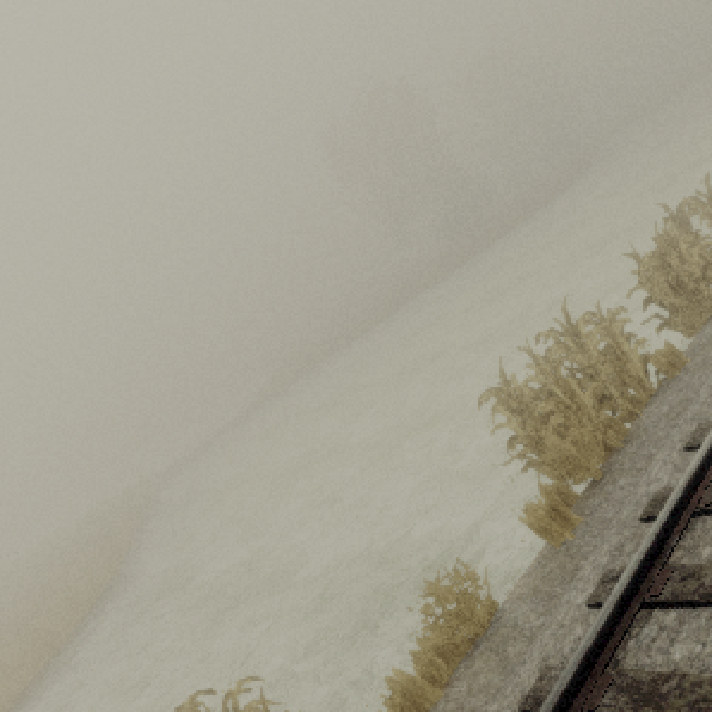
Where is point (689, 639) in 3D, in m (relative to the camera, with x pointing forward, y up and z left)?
(4.64, -1.82, -2.14)

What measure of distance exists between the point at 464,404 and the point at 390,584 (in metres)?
6.95

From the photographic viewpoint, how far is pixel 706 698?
4.07m

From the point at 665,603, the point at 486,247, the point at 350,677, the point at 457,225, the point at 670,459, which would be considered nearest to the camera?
the point at 665,603

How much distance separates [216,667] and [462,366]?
441 inches

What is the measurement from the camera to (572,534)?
23.3ft

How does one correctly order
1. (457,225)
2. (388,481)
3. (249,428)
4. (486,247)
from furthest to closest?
(457,225)
(486,247)
(249,428)
(388,481)

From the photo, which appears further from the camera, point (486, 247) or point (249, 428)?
point (486, 247)

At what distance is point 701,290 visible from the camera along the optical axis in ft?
34.4

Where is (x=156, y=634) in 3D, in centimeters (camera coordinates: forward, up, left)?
(1630, -579, 404)

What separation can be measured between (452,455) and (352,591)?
381 centimetres

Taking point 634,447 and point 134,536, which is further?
point 134,536

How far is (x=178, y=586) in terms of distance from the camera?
18769 mm

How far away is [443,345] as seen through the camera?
26.4 metres

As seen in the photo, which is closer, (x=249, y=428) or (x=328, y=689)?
(x=328, y=689)

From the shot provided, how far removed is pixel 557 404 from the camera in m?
9.44

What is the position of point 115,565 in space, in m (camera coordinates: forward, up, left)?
(25.08, -6.65, 7.44)

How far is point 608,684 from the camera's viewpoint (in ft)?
15.4
